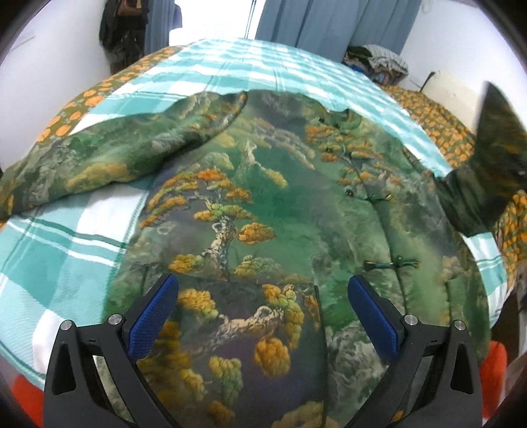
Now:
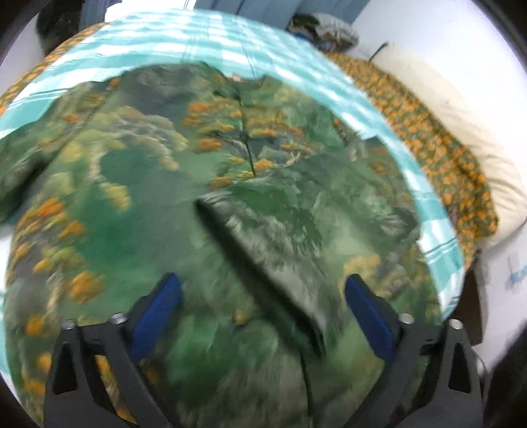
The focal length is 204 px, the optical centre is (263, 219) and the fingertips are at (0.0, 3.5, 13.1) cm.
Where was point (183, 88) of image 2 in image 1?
[296, 113]
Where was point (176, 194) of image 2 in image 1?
[320, 184]
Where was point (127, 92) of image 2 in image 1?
[256, 108]
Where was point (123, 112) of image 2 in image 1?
[260, 122]
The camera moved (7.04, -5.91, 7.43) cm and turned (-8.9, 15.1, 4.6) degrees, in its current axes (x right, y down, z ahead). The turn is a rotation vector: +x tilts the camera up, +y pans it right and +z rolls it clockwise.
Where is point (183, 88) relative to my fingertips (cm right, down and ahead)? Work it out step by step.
Same point in image 1: (296, 113)
Lens distortion: too large to triangulate
Depth ≈ 22.1 cm
Right of the camera ≈ -11.0 cm
Down from the camera ≈ -18.1 cm
Offset = (right, down, depth) − fingertips = (-11.0, -18.1, 22.1) − (0.0, 3.5, 13.1) = (-11.0, -21.6, 9.0) cm
Would the fingertips close on that exact spot? no
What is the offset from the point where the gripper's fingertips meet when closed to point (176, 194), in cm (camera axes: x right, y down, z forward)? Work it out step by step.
Same point in image 1: (320, 184)
Lens distortion: too large to triangulate
Depth ≈ 15.2 cm
Right of the camera ≈ -7.0 cm
Down from the camera ≈ -2.0 cm
Offset = (right, down, depth) − fingertips = (-7.0, -2.0, 15.2) − (0.0, 3.5, 13.1) = (-7.0, -5.5, 2.1) cm
Would the fingertips close on that exact spot? no
